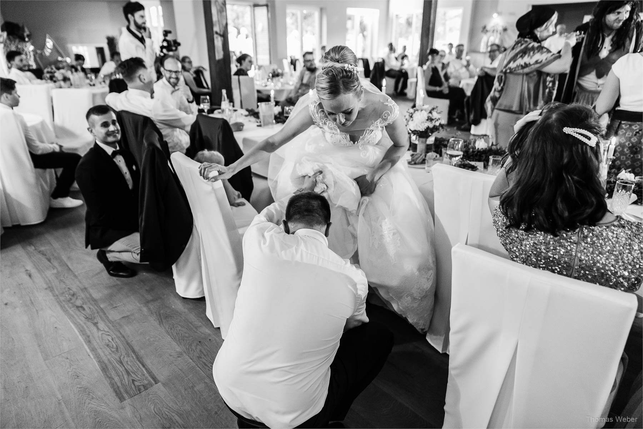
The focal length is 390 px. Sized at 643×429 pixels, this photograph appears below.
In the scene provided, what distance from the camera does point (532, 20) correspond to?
9.40 ft

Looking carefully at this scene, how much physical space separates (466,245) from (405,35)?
6.05 meters

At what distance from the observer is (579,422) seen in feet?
3.41

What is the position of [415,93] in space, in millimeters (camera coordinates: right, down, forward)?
(1658, -2116, 6926)

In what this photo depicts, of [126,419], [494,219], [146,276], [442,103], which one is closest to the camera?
[494,219]

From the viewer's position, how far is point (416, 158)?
227 centimetres

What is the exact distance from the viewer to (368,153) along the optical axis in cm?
186

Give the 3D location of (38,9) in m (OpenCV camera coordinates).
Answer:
(-7.07, -5.10, 9.84)

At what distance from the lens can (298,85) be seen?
519 centimetres

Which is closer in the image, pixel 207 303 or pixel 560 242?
pixel 560 242

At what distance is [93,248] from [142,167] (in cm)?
79

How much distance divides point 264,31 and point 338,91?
18.8 ft

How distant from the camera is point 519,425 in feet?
3.78

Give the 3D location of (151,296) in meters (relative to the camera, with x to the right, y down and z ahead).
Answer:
(-1.02, 0.49, 2.37)

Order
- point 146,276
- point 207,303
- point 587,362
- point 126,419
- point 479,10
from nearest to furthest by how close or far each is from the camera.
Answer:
point 587,362 → point 126,419 → point 207,303 → point 146,276 → point 479,10

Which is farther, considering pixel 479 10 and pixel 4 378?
pixel 479 10

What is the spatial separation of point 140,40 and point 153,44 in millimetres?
420

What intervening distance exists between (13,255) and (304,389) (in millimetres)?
2779

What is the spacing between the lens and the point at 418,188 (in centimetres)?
201

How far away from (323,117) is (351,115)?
0.59ft

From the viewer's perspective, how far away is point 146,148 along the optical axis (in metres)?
2.05

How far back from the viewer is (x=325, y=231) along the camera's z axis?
1.26 meters

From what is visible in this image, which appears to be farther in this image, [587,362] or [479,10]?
[479,10]
